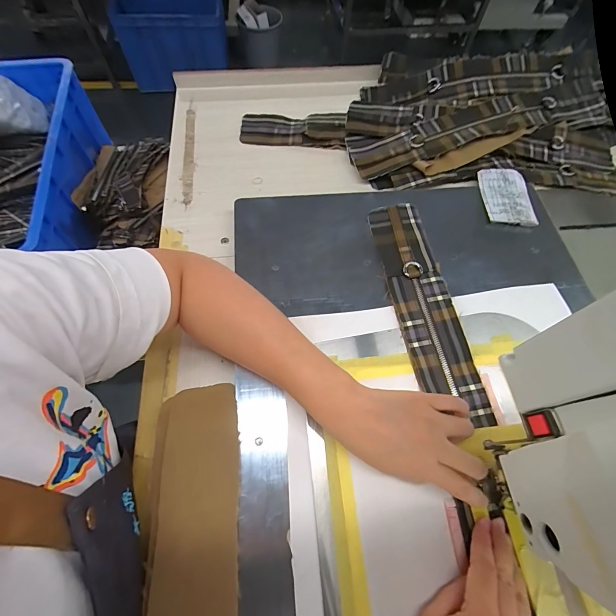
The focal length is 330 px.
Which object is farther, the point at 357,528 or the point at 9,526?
the point at 357,528

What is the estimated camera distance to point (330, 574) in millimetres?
286

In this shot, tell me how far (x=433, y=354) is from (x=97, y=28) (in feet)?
7.546

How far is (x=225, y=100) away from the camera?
23.69 inches

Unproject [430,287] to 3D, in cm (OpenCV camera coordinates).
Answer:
(15.2, -2.5, 40.9)

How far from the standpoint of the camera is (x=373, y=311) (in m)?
0.402

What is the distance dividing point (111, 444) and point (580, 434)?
356 mm

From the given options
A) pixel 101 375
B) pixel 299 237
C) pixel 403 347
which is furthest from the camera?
pixel 299 237

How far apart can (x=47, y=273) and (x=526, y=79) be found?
74.6cm

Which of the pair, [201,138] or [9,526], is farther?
[201,138]

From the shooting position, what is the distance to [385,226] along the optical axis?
0.453 metres

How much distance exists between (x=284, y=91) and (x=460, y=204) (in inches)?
15.49

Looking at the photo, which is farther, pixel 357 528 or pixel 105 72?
pixel 105 72

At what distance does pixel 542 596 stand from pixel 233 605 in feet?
0.857

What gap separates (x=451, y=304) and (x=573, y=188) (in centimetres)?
32.9

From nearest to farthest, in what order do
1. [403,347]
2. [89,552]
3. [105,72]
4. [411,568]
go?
[89,552] < [411,568] < [403,347] < [105,72]

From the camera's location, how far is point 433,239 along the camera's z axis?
44.4cm

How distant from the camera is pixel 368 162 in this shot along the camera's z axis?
1.714 feet

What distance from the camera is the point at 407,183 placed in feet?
1.671

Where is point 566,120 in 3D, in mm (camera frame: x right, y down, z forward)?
(436, -316, 553)

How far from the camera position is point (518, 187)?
1.610 ft

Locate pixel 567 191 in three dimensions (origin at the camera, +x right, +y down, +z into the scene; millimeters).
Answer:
(410, -184, 518)

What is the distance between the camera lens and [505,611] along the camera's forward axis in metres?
0.237
